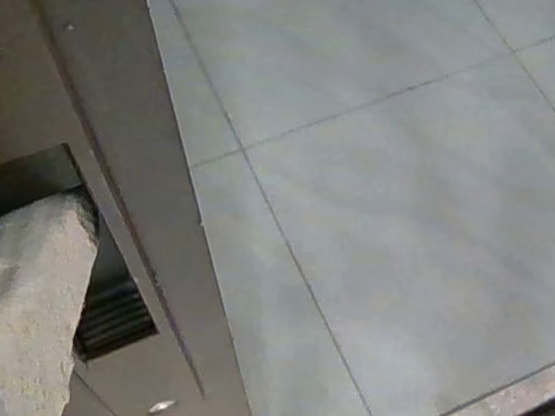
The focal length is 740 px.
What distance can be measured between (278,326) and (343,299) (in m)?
0.123

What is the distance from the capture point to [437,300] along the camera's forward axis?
1300 mm

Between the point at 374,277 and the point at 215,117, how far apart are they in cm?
44.4

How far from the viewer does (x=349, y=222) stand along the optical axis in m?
1.357

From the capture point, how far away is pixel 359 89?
1505mm

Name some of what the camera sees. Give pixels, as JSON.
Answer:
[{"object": "recessed handle", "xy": [24, 178]}]

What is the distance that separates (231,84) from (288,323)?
0.516 m

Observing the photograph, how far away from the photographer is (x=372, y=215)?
1.365m

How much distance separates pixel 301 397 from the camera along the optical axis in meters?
1.200

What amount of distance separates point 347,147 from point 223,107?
0.836ft

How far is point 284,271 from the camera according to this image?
1.305 metres

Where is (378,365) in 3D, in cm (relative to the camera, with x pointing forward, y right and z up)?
(122.8, 16.8, -26.3)

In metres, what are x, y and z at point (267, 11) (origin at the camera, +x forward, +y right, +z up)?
(1.601, -0.022, 0.417)

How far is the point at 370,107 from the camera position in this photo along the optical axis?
1.484 m

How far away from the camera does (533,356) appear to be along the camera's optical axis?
126.8cm
